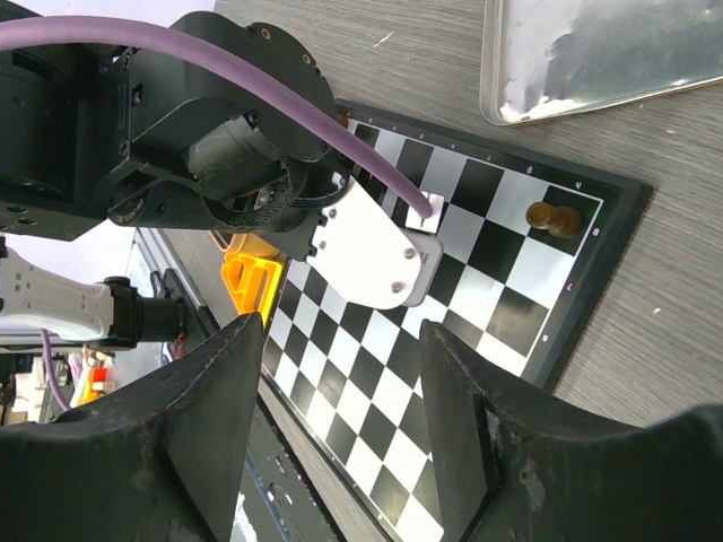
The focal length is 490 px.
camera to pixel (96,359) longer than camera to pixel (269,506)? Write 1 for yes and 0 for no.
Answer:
1
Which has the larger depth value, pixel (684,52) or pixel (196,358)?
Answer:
pixel (684,52)
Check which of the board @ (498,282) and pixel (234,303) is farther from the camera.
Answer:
pixel (234,303)
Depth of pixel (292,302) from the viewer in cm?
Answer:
46.7
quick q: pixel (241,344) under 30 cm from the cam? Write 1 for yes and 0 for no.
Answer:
1
